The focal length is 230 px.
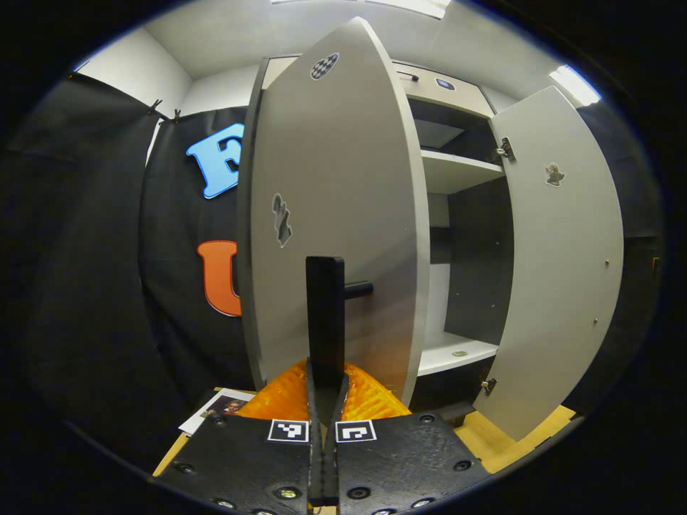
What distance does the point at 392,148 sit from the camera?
12.1 cm

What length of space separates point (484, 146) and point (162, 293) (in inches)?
41.89

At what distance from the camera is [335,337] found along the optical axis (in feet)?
0.363

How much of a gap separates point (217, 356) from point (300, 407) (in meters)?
0.823

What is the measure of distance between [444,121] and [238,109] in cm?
76.6

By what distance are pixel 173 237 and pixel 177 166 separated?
12.19 inches

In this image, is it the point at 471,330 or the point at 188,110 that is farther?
the point at 188,110

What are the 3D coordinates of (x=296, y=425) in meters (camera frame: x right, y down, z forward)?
(-0.016, 0.070, 0.061)

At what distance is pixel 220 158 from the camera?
664 millimetres

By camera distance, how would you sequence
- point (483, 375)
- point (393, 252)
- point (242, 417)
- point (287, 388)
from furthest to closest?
point (483, 375) > point (393, 252) > point (287, 388) > point (242, 417)

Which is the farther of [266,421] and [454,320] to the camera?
[454,320]

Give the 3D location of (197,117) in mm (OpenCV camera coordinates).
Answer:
(-580, -660, 621)

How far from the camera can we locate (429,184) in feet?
1.634

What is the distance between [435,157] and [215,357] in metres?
0.950

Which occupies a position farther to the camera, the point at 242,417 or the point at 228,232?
the point at 228,232

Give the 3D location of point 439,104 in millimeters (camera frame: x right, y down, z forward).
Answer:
(197, -340, 325)

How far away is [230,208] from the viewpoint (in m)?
0.686

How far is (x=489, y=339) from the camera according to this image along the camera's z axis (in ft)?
1.310

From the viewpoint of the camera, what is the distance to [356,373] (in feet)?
0.375

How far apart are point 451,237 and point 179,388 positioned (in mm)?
1196

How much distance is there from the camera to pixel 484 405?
333 millimetres

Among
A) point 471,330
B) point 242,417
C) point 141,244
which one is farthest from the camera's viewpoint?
point 141,244

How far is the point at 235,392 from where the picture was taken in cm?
56.0
